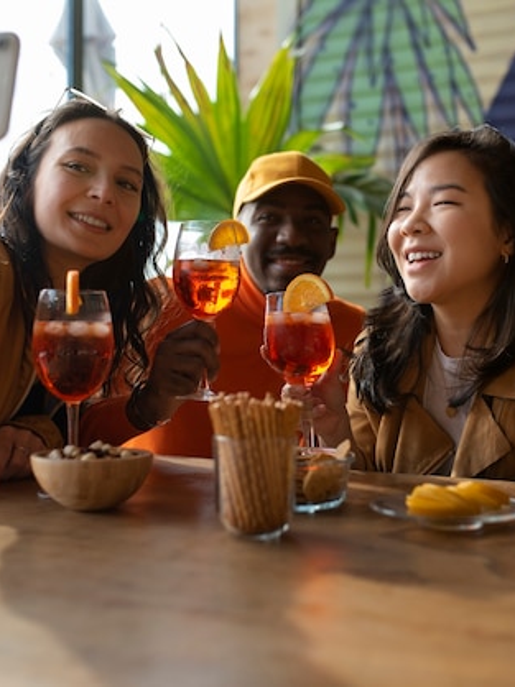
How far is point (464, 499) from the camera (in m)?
1.27
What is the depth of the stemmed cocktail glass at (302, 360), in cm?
175.7
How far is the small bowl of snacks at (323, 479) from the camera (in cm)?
139.3
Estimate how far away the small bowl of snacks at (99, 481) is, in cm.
134.4
